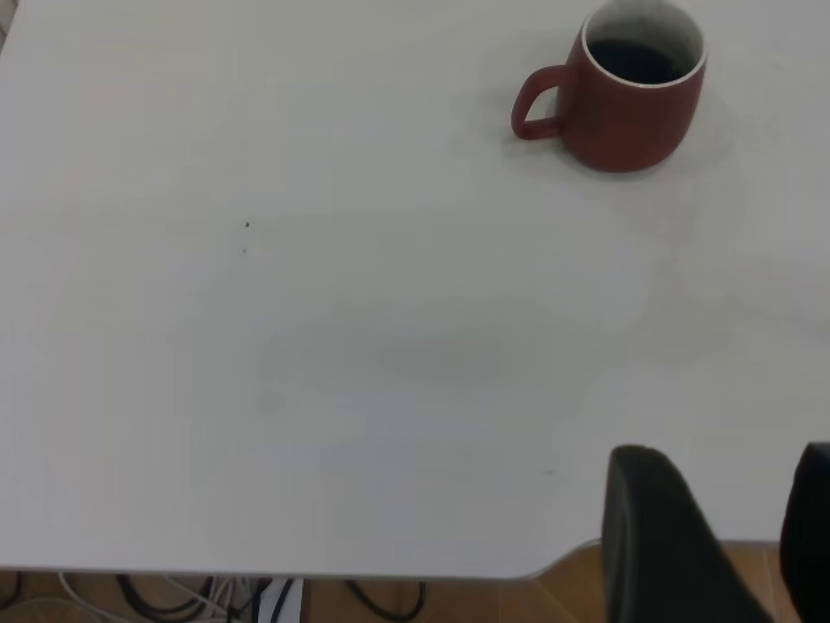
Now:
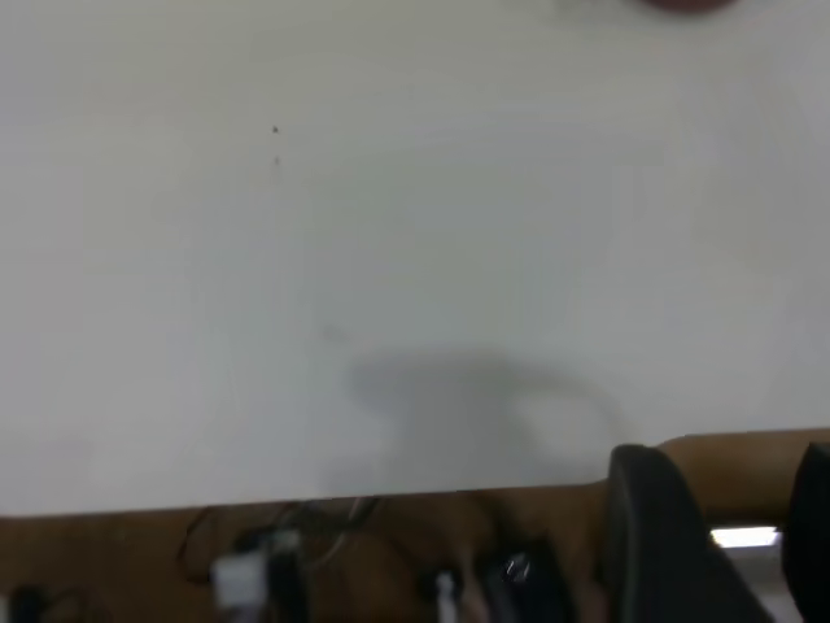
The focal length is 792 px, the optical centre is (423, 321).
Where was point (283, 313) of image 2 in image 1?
[219, 377]
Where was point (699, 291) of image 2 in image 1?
[625, 397]
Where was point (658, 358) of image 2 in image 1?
[584, 456]
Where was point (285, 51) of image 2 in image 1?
[269, 162]
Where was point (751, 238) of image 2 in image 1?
[673, 355]
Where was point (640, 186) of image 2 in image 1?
[572, 301]
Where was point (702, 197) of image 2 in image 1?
[628, 317]
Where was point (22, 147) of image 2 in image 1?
[5, 208]
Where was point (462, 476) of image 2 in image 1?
[376, 560]
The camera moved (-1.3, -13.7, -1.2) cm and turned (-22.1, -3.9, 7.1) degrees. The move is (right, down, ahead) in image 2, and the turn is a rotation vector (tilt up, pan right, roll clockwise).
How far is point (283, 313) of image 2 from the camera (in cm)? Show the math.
Same point in image 1: (219, 377)
Lens distortion: small
Corrected for the turn = (219, 377) rotated by (22.1, 3.9, -7.1) degrees = (258, 88)
Disparity in y = 88 - 313 = -225 px
Pixels from centre = 88 - 321 = -233 px
Depth = (focal length · move down - pixels from centre · move ahead) / disparity = (792 · (-13.7) - (-233) · (-1.2)) / (-225) = (-10850.4 - 279.6) / (-225) = -11130 / (-225) = 49.5 cm
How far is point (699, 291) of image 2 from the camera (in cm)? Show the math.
Same point in image 1: (625, 397)
Lens distortion: small
Corrected for the turn = (625, 397) rotated by (22.1, 3.9, -7.1) degrees = (683, 52)
Disparity in y = 52 - 291 = -239 px
Pixels from centre = 52 - 321 = -269 px
Depth = (focal length · move down - pixels from centre · move ahead) / disparity = (792 · (-13.7) - (-269) · (-1.2)) / (-239) = (-10850.4 - 322.8) / (-239) = -11173.2 / (-239) = 46.7 cm
